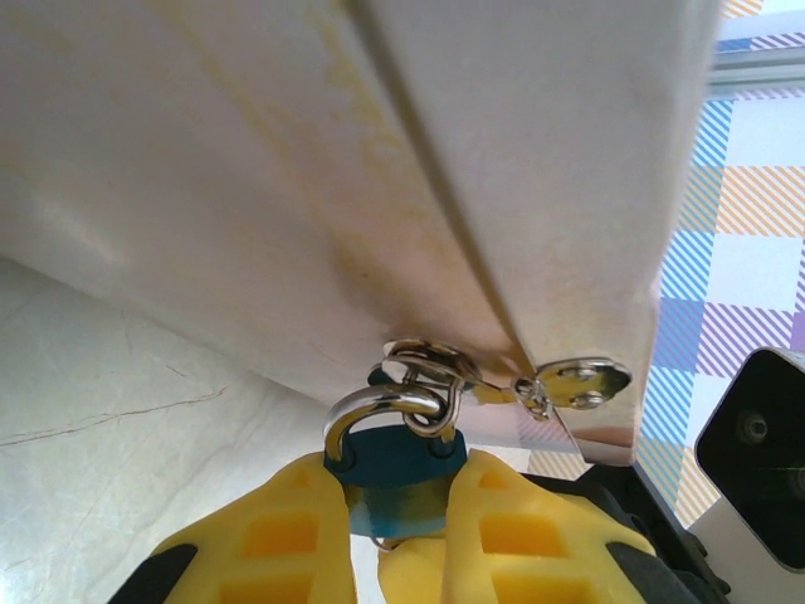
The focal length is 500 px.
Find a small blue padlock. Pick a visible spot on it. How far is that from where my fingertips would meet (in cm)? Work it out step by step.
Where the fingertips would meet: at (399, 490), depth ≈ 9.3 cm
Small blue padlock: at (395, 472), depth ≈ 8.3 cm
Ahead = object depth - fingertip depth = 8.3 - 9.3 = -1.0 cm
Right of the fingertips ≈ -0.1 cm
Down from the fingertips ≈ -0.7 cm
Total distance = √(ahead² + right² + down²) = √((-1.0)² + (-0.1)² + (-0.7)²) = 1.2 cm
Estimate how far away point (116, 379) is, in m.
0.12
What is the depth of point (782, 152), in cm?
59.6
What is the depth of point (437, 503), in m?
0.07
